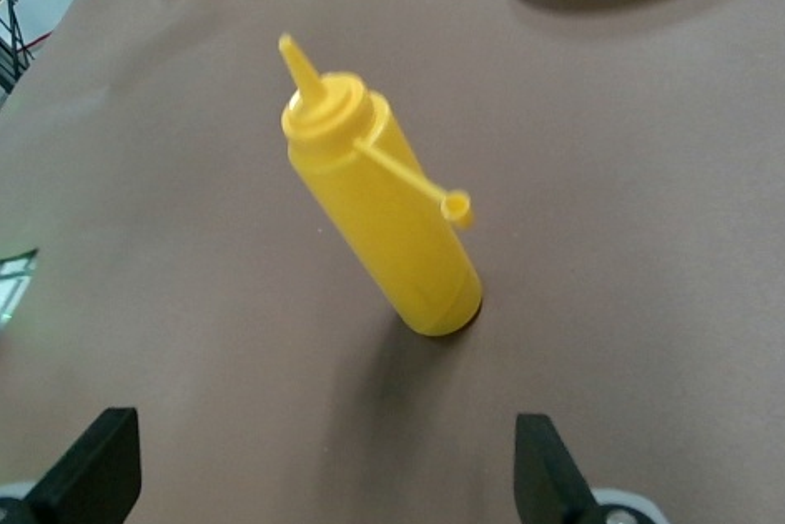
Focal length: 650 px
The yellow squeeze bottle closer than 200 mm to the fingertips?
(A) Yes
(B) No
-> (A) Yes
